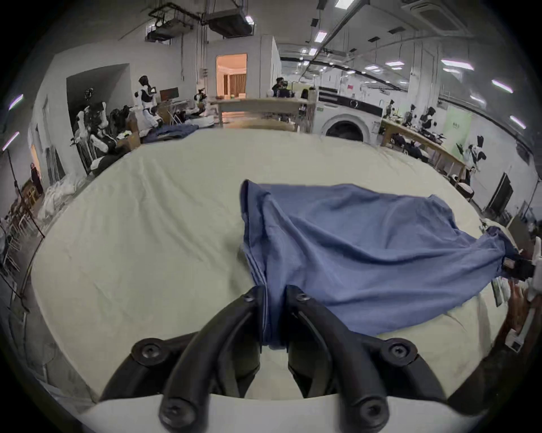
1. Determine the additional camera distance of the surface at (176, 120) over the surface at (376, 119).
2.184 meters
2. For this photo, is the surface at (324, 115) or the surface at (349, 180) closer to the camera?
The surface at (349, 180)
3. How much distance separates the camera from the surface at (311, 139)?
0.717 meters
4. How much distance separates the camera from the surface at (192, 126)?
0.803 meters
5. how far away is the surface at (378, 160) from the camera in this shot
0.588 meters
